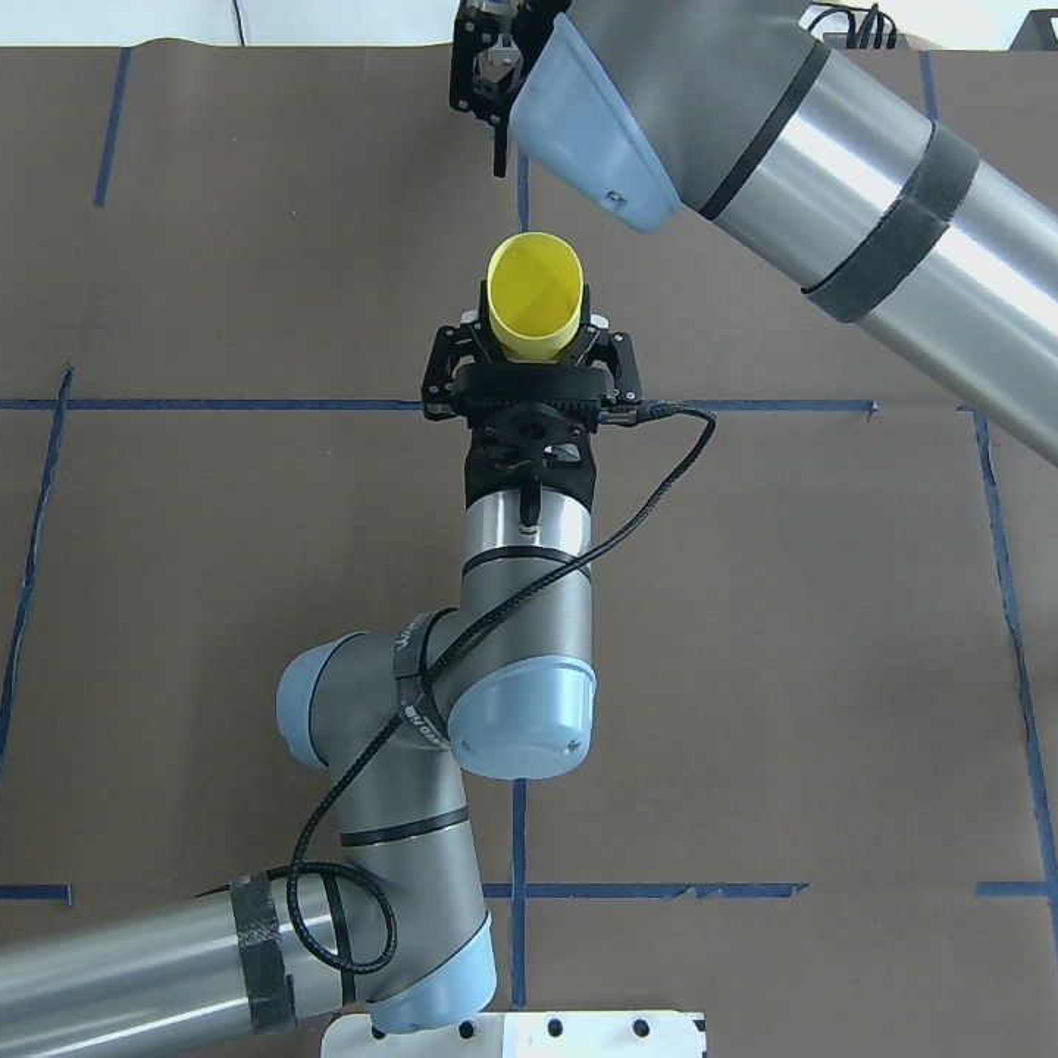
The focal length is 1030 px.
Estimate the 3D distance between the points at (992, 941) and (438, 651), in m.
0.487
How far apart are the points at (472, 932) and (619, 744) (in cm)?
24.8
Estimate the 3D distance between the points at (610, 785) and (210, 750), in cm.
30.9
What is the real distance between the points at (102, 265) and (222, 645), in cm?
38.5
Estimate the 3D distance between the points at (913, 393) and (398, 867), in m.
0.609
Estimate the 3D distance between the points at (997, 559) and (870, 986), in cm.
35.3
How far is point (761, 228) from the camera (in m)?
0.389
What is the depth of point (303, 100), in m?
1.017
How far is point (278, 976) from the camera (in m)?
0.533
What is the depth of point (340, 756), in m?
0.584
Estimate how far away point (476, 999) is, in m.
0.566
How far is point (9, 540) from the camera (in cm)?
85.2
